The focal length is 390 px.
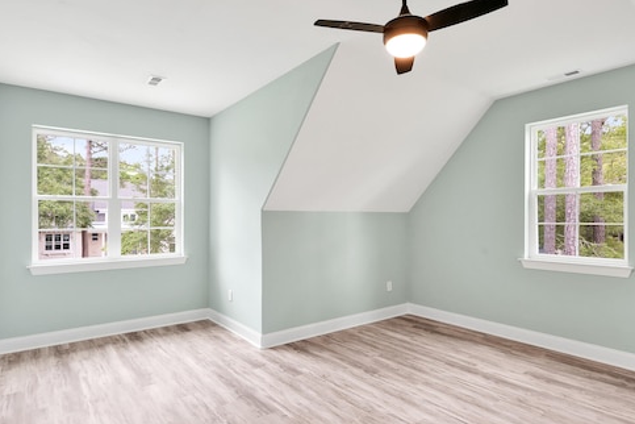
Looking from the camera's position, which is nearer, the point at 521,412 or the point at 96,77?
the point at 521,412

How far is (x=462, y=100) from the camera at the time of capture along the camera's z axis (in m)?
4.05

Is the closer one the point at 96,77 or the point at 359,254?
the point at 96,77

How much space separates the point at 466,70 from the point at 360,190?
1.63 meters

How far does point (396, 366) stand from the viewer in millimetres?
3459

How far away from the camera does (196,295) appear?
4.92m

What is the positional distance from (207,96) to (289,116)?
1.18 metres

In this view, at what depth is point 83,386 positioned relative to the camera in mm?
3062

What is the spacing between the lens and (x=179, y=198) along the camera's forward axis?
4898mm

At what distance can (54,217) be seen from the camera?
4.11 metres

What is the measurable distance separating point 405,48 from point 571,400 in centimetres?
265

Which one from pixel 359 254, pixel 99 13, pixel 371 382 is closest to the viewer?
pixel 99 13

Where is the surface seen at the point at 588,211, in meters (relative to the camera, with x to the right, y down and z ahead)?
(2.58, -0.01, 3.73)

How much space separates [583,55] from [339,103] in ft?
6.47

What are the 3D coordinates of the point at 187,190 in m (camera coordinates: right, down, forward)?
(-1.61, -0.27, 4.89)

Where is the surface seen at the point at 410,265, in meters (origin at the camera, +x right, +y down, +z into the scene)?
(1.24, 0.71, 5.25)

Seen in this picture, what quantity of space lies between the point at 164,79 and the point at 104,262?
6.80 feet

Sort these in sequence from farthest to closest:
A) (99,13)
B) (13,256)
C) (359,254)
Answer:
(359,254) → (13,256) → (99,13)

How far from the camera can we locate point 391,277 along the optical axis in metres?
5.09

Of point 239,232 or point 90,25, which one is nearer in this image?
point 90,25

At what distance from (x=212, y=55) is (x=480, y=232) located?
3.33m

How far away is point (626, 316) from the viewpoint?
11.0ft

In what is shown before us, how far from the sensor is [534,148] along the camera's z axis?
4095 mm
